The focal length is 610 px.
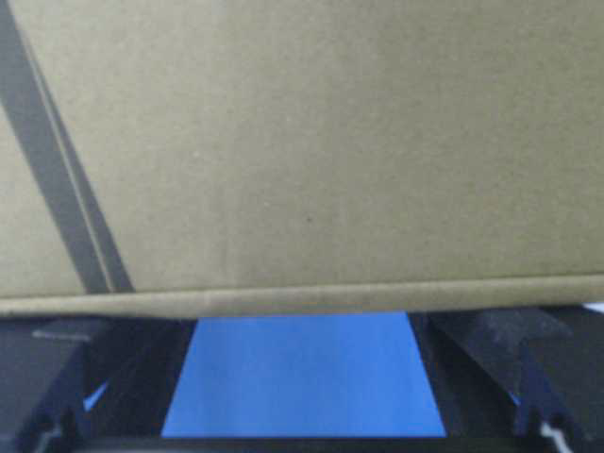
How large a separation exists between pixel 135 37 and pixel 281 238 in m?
0.036

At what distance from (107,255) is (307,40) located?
45 millimetres

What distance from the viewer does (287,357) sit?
329 millimetres

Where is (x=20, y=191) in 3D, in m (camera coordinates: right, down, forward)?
(-0.042, -0.007, 0.093)

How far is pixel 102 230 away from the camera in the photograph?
0.095 metres

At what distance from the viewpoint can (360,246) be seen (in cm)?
9.6

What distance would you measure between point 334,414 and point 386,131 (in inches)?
10.56

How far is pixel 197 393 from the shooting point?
1.080 ft

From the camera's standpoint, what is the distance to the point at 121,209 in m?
0.094

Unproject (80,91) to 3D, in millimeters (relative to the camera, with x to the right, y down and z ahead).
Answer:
(-31, -20, 87)

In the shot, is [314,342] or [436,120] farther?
[314,342]

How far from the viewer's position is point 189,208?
9.4 cm

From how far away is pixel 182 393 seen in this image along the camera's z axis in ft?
1.079

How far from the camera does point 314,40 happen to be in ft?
0.274

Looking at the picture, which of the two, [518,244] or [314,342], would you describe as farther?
[314,342]

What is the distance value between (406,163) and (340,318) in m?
0.243

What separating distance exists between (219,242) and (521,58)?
51 millimetres

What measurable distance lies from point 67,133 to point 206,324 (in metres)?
0.245

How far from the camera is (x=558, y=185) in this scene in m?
0.093

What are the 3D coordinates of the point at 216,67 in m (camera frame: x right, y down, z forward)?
(-0.011, -0.023, 0.085)
